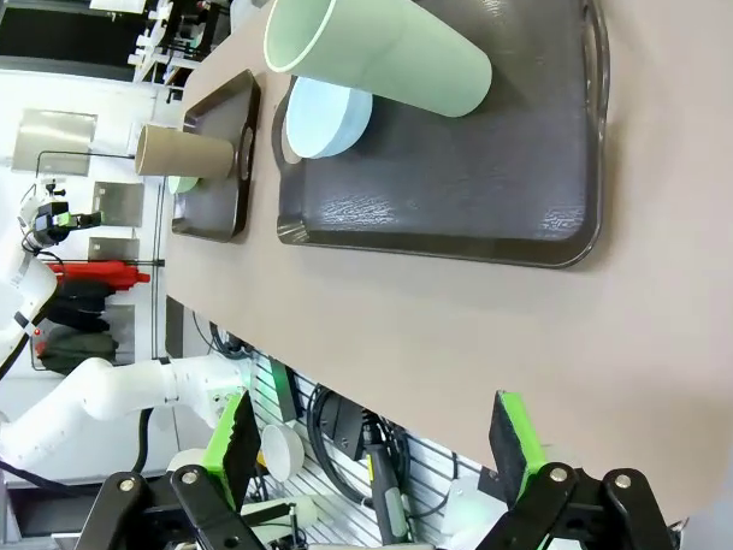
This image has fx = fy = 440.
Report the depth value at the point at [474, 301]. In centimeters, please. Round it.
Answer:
33 centimeters
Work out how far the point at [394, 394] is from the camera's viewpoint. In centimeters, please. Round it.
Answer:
40 centimeters
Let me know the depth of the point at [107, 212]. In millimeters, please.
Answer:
3468 millimeters
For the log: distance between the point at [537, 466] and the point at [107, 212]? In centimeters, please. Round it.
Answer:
418 centimeters
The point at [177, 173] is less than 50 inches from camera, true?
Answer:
Yep
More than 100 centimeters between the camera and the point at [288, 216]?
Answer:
Nope
